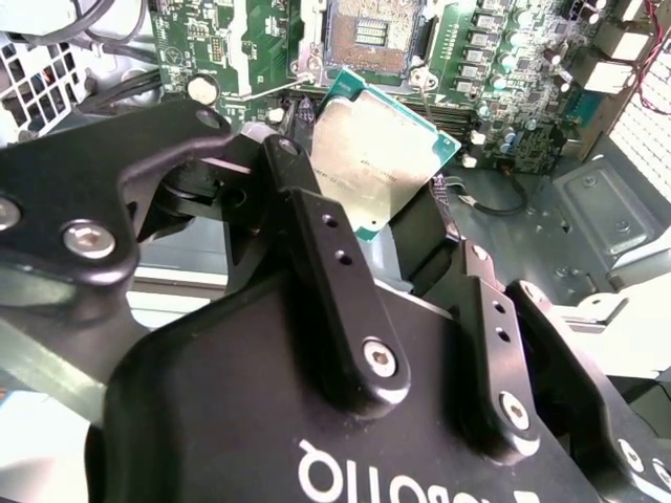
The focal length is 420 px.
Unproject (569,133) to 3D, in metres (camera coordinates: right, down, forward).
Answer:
(0.170, -0.084, 0.297)

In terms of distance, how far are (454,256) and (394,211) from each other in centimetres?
3.6

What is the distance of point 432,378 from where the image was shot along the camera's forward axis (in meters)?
0.081

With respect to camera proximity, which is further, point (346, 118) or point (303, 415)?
point (346, 118)

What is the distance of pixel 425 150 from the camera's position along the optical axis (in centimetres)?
14.2

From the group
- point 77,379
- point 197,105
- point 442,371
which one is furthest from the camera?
point 197,105

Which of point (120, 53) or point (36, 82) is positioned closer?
point (36, 82)

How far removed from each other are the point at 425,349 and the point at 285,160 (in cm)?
6.0

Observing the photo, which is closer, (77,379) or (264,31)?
(77,379)

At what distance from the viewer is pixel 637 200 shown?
0.238 meters

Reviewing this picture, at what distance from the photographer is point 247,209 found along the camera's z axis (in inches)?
4.49

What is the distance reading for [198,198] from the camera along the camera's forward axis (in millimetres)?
107

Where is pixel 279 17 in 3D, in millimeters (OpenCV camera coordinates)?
(-34, -148, 263)

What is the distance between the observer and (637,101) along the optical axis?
251 mm

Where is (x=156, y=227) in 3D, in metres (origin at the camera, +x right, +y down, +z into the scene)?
(-0.043, -0.005, 0.101)

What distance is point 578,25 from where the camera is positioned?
0.260 meters

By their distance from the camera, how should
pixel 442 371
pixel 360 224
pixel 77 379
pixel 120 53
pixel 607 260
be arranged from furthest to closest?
pixel 120 53
pixel 607 260
pixel 360 224
pixel 442 371
pixel 77 379

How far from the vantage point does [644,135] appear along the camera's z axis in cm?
24.4

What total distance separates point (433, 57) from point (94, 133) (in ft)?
0.819

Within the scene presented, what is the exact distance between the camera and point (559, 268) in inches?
10.11

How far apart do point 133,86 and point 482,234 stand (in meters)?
0.275

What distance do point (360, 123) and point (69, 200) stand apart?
9.3 cm

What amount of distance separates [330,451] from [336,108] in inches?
4.10
